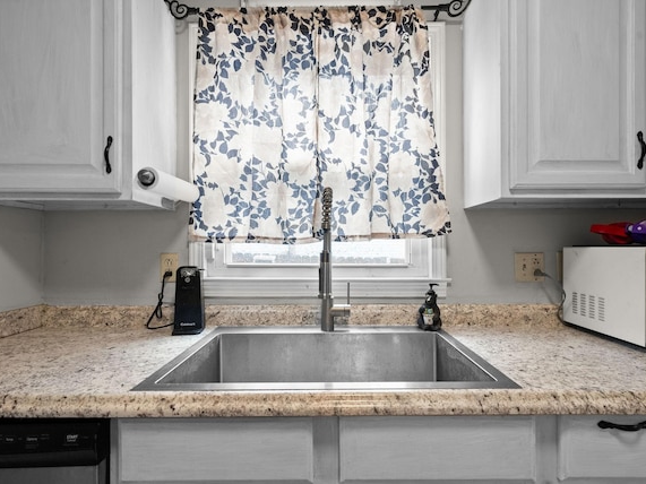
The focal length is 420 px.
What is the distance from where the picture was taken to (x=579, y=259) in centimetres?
149

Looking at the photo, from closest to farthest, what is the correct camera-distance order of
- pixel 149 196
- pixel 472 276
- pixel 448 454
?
pixel 448 454, pixel 149 196, pixel 472 276

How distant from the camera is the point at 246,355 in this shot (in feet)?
5.00

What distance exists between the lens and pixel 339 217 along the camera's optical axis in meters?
1.61

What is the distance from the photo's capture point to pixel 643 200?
1.54m

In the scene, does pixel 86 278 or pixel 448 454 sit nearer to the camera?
pixel 448 454

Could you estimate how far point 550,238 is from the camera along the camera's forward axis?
5.47 ft

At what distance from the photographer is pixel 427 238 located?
1.63 meters

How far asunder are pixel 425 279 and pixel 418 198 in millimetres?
327

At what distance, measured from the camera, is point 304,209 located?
1621 millimetres

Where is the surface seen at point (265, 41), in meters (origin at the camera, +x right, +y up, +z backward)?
(-0.23, 0.78, -1.63)

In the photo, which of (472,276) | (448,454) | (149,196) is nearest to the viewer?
(448,454)

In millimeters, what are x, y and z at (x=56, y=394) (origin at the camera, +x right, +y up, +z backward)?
(-584, -333, -916)

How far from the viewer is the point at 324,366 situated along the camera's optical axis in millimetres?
1523

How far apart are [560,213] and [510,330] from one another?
1.73ft

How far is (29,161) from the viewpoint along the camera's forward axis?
128 cm

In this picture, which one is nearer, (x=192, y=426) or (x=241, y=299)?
(x=192, y=426)

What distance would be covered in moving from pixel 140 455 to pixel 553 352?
116cm

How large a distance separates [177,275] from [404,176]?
3.07 feet

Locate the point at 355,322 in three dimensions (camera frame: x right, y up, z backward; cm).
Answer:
(13, -32, -163)

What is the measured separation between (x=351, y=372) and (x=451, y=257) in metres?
0.62

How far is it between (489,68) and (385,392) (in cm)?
114
